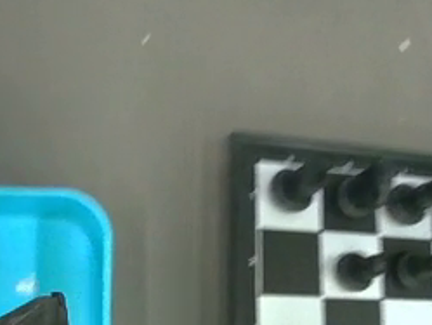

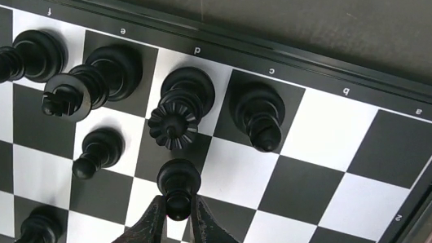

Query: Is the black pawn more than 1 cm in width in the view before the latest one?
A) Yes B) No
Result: A
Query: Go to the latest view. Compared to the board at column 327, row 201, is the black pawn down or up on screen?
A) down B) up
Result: B
